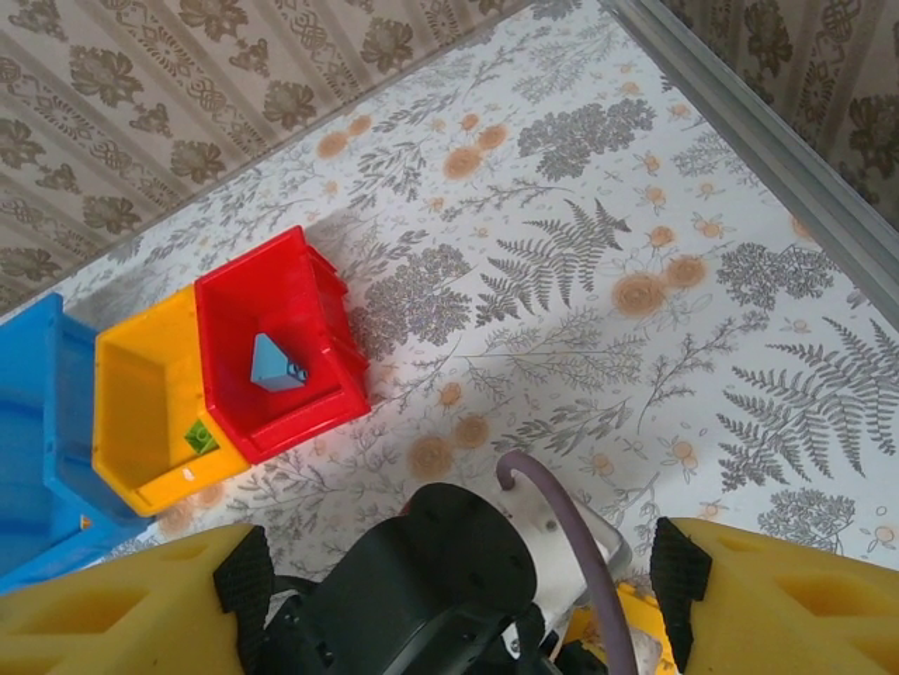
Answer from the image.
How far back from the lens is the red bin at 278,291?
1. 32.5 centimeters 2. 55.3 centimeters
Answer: 2
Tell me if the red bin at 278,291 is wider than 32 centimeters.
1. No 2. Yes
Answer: 1
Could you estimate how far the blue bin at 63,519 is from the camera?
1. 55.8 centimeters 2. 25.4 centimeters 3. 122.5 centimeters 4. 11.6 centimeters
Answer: 1
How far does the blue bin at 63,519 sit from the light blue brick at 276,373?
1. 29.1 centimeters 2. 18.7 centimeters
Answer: 1
